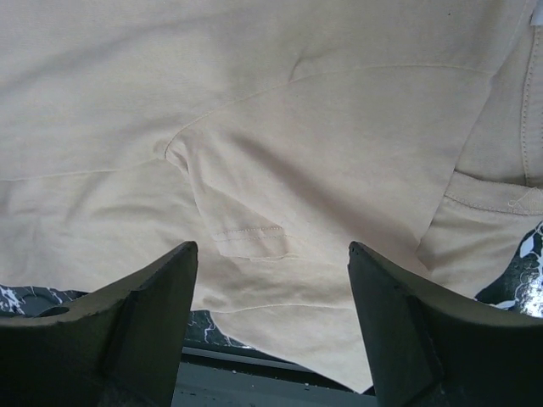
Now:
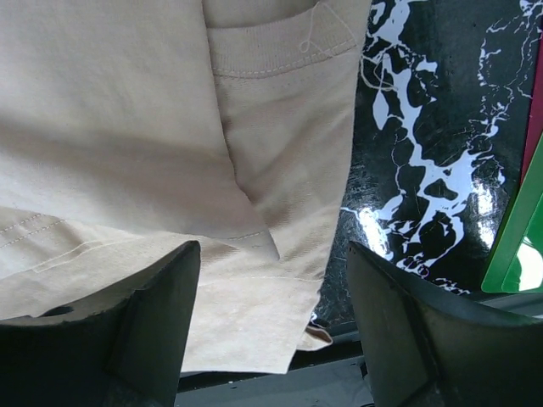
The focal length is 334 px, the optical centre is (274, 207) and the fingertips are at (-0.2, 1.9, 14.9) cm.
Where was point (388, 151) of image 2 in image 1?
[519, 271]
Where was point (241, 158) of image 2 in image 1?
[429, 242]
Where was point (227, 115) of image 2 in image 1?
[436, 218]
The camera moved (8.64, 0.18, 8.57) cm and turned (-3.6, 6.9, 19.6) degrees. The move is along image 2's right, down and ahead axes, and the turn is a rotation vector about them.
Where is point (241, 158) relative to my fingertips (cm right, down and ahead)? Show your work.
In image 1: (429, 242)
Lens distortion: small
Corrected for the turn = (429, 242) rotated by (3.6, -6.9, -19.6) degrees = (382, 175)
Parallax in x = 382 - 241 = 141 px
Pixels from centre = 382 - 274 = 108 px
Depth = (focal length * move right - pixels from centre * move ahead) / parallax = (334 * 8.64 - 108 * 8.57) / 141 = (2885.76 - 925.56) / 141 = 1960.2 / 141 = 13.9 cm
Right of the camera = (x - centre x) * depth / focal length = (241 - 274) * 13.9 / 334 = -1.4 cm
Down from the camera = (y - centre y) * depth / focal length = (158 - 207) * 13.9 / 334 = -2.0 cm
From the fingertips = (right, down, depth) - fingertips = (-1.4, -2.0, 13.9) - (-0.2, 1.9, 14.9) = (-1.2, -3.9, -1.0) cm
Between the fingers? no
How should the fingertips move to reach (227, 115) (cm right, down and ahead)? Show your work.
In image 1: (436, 218)
Lens distortion: small
Corrected for the turn = (436, 218) rotated by (3.6, -6.9, -19.6) degrees = (381, 151)
Parallax in x = 381 - 227 = 154 px
Pixels from centre = 381 - 274 = 107 px
Depth = (focal length * move right - pixels from centre * move ahead) / parallax = (334 * 8.64 - 107 * 8.57) / 154 = (2885.76 - 916.99) / 154 = 1968.77 / 154 = 12.8 cm
Right of the camera = (x - centre x) * depth / focal length = (227 - 274) * 12.8 / 334 = -1.8 cm
Down from the camera = (y - centre y) * depth / focal length = (115 - 207) * 12.8 / 334 = -3.5 cm
From the fingertips = (right, down, depth) - fingertips = (-1.8, -3.5, 12.8) - (-0.2, 1.9, 14.9) = (-1.6, -5.4, -2.1) cm
Between the fingers? no
